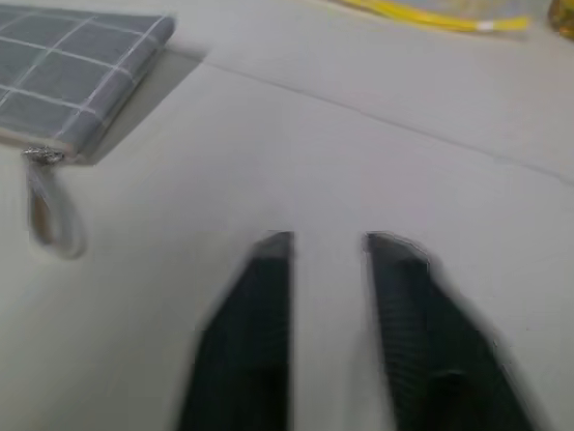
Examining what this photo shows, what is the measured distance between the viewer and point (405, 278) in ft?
0.25

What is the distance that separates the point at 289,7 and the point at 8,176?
0.901ft

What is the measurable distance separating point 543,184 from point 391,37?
0.605 feet

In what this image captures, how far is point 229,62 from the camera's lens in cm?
28.7

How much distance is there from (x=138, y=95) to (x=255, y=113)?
0.07 m

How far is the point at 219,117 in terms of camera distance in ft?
0.79

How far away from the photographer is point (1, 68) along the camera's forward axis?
8.83 inches

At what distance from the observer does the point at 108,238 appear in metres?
0.17

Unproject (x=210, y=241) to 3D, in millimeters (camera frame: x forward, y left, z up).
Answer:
(173, 32, -11)

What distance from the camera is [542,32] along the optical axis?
360 mm

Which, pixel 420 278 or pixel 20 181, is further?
pixel 20 181

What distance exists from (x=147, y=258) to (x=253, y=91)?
0.14 m

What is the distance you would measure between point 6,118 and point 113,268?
104 mm

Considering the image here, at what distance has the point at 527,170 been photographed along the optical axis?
0.23 meters

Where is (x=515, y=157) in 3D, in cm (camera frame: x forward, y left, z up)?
(23.2, -13.1, 3.3)

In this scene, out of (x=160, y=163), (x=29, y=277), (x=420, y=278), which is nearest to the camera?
(x=420, y=278)

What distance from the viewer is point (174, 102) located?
0.811 ft

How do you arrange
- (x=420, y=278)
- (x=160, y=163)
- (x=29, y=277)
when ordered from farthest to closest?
(x=160, y=163)
(x=29, y=277)
(x=420, y=278)

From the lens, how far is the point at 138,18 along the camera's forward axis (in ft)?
0.88

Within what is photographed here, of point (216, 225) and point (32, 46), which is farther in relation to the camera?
point (32, 46)

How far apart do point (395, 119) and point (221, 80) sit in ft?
0.38

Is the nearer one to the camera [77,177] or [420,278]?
[420,278]

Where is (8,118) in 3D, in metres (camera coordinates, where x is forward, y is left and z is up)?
(0.200, 0.137, 0.048)
